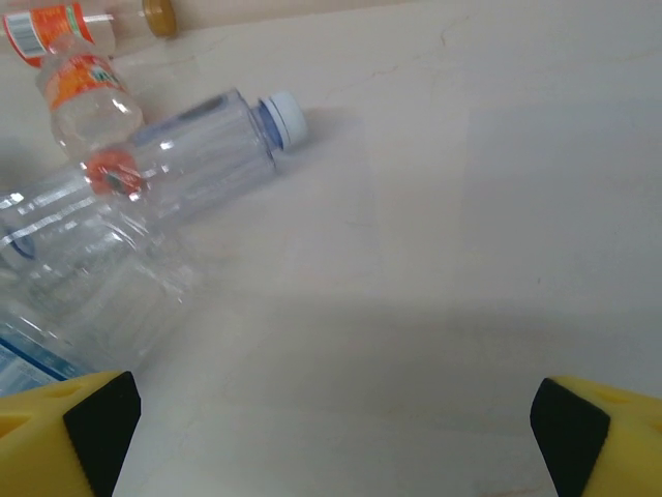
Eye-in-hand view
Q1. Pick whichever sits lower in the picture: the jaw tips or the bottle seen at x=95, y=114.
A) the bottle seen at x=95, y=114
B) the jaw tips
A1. B

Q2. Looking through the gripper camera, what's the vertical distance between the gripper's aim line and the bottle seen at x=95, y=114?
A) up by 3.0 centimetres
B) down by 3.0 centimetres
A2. A

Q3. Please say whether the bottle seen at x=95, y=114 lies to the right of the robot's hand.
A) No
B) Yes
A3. A

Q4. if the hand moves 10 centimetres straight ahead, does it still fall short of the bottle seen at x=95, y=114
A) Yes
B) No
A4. A

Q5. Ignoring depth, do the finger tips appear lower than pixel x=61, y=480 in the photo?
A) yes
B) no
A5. B

